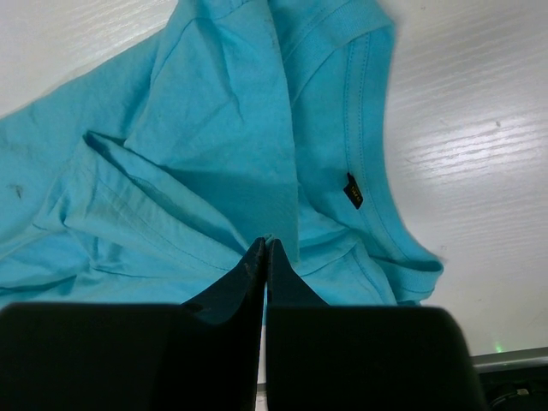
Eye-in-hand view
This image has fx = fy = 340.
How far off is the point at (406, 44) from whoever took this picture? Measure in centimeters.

approximately 18.0 cm

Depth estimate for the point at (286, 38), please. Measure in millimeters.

approximately 182 mm

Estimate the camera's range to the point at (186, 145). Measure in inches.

approximately 8.3 in

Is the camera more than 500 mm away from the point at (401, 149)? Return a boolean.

false

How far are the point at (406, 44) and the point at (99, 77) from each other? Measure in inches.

approximately 7.0 in

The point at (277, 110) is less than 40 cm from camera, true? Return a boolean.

true

